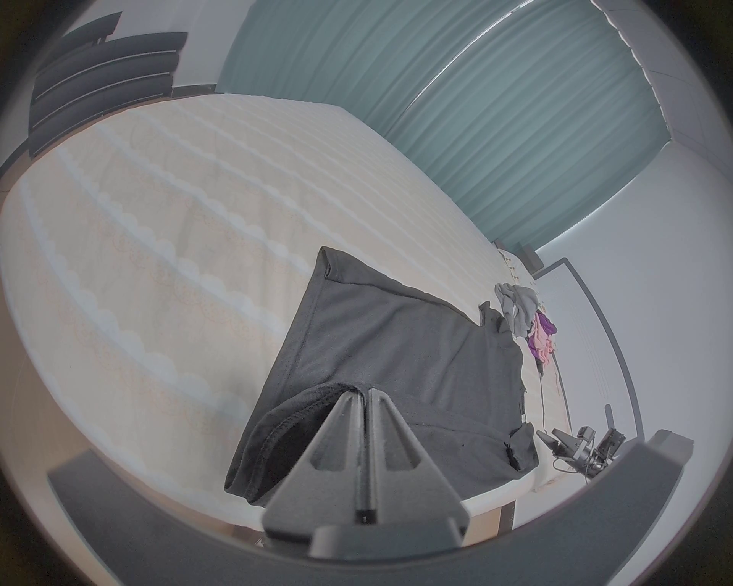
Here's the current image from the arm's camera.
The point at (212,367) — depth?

About 11.8 cm

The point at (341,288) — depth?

About 22.3 cm

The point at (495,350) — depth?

About 39.7 cm

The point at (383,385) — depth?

About 19.3 cm

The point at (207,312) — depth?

About 13.2 cm

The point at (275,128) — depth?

About 33.4 cm

